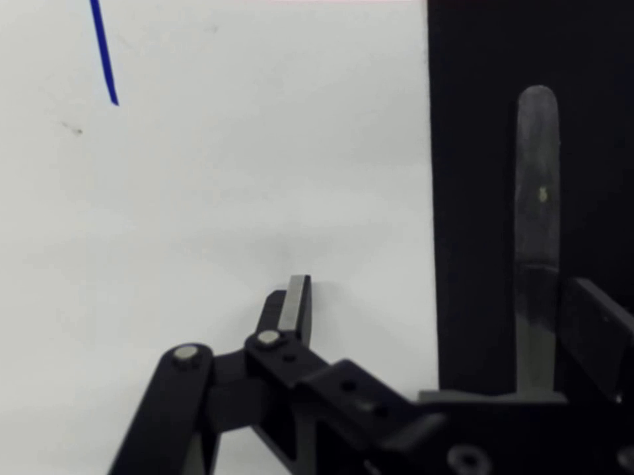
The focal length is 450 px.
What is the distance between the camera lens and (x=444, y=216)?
0.151 meters

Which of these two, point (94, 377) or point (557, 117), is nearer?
point (557, 117)

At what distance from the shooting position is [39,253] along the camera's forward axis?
0.164 metres

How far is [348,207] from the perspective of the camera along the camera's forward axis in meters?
0.153

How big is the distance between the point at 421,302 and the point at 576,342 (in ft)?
0.164

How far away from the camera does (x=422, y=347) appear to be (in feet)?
0.526

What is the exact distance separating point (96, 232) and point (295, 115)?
0.263 feet

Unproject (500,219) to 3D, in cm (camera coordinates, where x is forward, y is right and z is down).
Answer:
(14.9, 6.2, -0.6)

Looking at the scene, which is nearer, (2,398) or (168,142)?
(168,142)

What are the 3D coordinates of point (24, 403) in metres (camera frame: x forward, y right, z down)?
(0.175, -0.109, 0.062)

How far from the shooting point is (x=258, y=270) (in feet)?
0.523

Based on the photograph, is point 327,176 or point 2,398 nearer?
point 327,176

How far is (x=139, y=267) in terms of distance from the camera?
0.533 feet

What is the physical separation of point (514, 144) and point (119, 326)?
0.151 m

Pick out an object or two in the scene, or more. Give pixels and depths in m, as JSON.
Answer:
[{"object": "silver knife", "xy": [539, 190], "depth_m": 0.145}, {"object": "black placemat", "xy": [476, 230], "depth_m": 0.151}]

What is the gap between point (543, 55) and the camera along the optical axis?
0.139 metres

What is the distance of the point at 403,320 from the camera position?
159 millimetres

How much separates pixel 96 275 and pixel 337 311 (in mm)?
86
